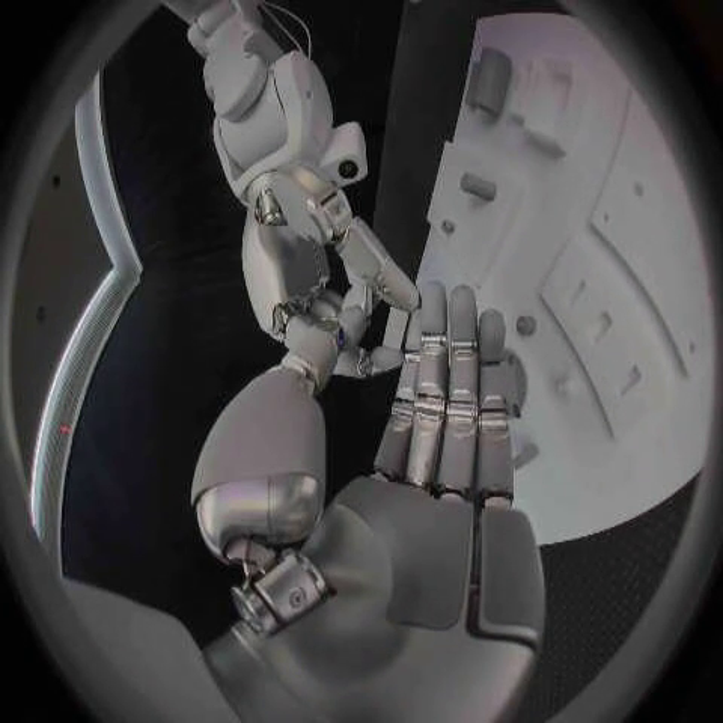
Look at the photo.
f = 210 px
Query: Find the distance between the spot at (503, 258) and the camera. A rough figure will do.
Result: Roughly 18cm.
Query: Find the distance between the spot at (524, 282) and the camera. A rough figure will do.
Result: Roughly 16cm.
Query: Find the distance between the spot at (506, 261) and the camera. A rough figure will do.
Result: Roughly 17cm.
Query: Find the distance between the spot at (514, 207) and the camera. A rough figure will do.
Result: Roughly 15cm.
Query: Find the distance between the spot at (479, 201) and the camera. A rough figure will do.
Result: Roughly 19cm.
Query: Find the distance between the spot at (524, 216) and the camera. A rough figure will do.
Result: Roughly 14cm.
